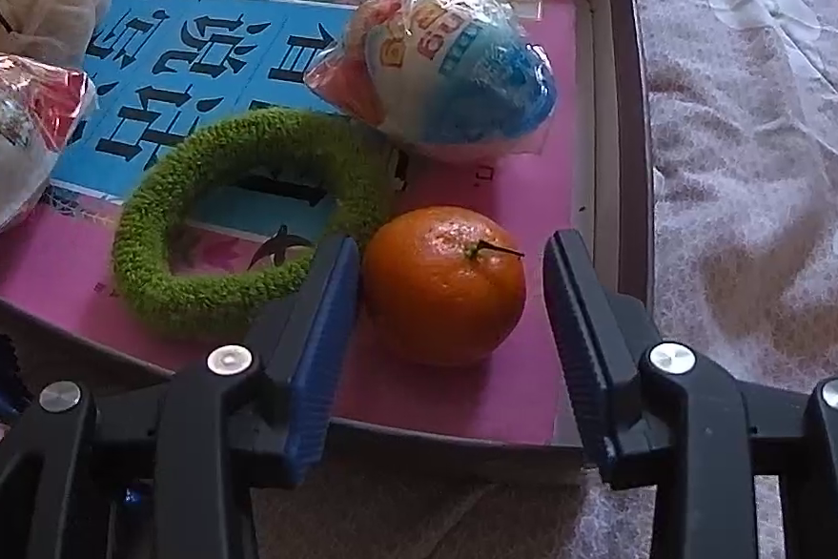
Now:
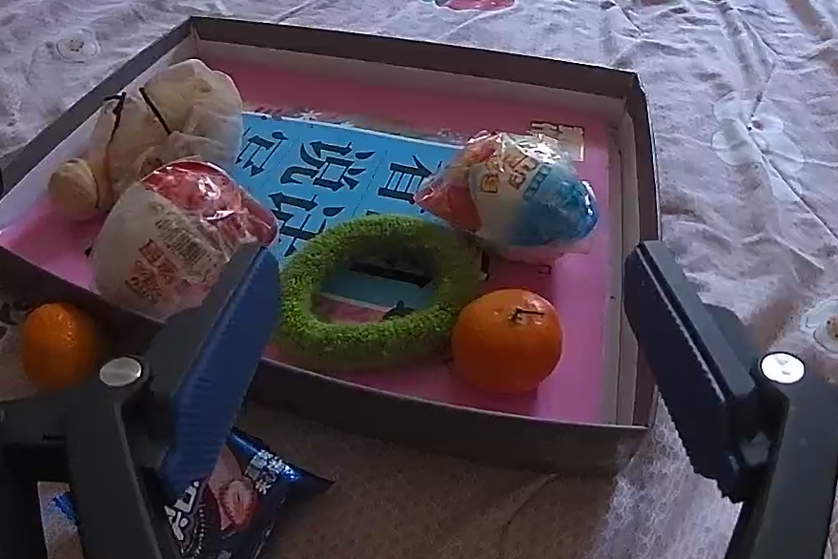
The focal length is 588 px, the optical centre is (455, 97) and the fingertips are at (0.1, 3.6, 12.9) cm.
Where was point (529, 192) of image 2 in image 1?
[449, 63]
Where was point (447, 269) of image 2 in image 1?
[347, 183]
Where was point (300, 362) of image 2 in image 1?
[142, 329]
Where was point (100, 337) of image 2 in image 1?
out of view
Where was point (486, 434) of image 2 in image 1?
[378, 450]
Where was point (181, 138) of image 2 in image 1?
[21, 40]
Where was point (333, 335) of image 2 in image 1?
[181, 296]
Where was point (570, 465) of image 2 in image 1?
[512, 477]
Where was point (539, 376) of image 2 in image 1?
[484, 344]
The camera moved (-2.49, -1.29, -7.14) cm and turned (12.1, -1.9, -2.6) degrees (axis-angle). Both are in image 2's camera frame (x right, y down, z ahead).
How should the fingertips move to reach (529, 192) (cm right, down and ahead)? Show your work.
Same point in image 1: (449, 63)
Lens distortion: small
Corrected for the turn = (449, 63) rotated by (-12.1, 1.9, 2.6) degrees = (467, 188)
Parallax in x = 467 - 529 = -62 px
Pixels from centre = 467 - 455 = 12 px
Depth = (focal length * move right - pixels from centre * move ahead) / parallax = (588 * (-2.49) - 12 * (-7.14)) / (-62) = (-1464.12 - (-85.68)) / (-62) = -1378.44 / (-62) = 22.2 cm
Right of the camera = (x - centre x) * depth / focal length = (529 - 455) * 22.2 / 588 = 2.8 cm
Down from the camera = (y - centre y) * depth / focal length = (192 - 97) * 22.2 / 588 = 3.6 cm
Offset = (right, down, depth) - fingertips = (2.8, 3.6, 22.2) - (0.1, 3.6, 12.9) = (2.7, 0.0, 9.3) cm
Between the fingers? no
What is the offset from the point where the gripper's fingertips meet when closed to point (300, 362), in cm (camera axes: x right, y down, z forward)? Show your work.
Same point in image 1: (142, 329)
Lens distortion: too large to triangulate
Estimated depth ≈ 18.3 cm
Right of the camera ≈ -5.3 cm
Down from the camera ≈ 9.1 cm
Offset = (right, down, depth) - fingertips = (-5.3, 9.1, 18.3) - (0.1, 3.6, 12.9) = (-5.4, 5.5, 5.4) cm
Between the fingers? no
